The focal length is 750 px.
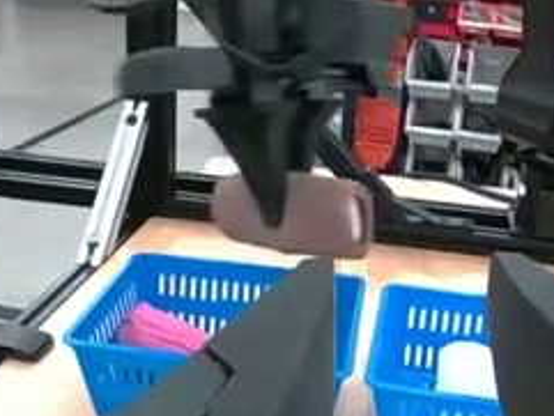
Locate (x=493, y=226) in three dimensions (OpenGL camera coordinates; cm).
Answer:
(19.7, -1.6, -66.5)

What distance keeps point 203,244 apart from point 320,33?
299 millimetres

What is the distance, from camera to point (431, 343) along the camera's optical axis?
46.6 centimetres

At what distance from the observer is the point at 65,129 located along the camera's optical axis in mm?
3164

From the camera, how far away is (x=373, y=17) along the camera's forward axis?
1.253 feet

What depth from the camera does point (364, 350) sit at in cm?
49.9

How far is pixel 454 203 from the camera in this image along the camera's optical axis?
706 mm

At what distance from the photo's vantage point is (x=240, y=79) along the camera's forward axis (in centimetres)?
38.7

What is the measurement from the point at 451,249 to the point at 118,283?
0.307 meters

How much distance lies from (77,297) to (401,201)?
29.1 cm

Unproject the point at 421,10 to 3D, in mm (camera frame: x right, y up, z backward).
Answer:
(475, 647, -2374)

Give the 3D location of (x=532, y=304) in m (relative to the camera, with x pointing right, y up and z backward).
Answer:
(0.030, -0.011, -0.086)

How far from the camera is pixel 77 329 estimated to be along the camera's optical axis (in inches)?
16.03

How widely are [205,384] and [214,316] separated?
0.437 m

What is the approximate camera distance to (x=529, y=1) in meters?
0.561

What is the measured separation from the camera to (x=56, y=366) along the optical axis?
47.5cm

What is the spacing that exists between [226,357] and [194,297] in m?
0.433
